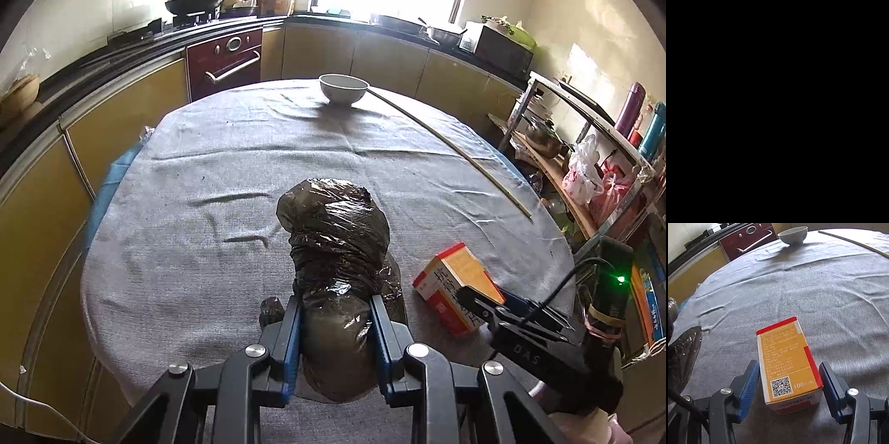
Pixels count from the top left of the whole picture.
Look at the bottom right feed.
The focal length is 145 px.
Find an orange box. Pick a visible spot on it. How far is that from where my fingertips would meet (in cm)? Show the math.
Where the fingertips would meet: at (789, 365), depth ≈ 12.9 cm
Orange box: at (787, 361), depth ≈ 11.7 cm
Forward = object depth − fingertip depth = 11.7 − 12.9 = -1.2 cm
Right of the fingertips ≈ -0.1 cm
Down from the fingertips ≈ -0.7 cm
Distance = √(forward² + right² + down²) = √((-1.2)² + (-0.1)² + (-0.7)²) = 1.4 cm
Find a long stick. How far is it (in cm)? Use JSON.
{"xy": [878, 251], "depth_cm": 29.0}
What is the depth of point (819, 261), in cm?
32.7
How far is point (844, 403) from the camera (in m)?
0.072
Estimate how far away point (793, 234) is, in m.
0.422
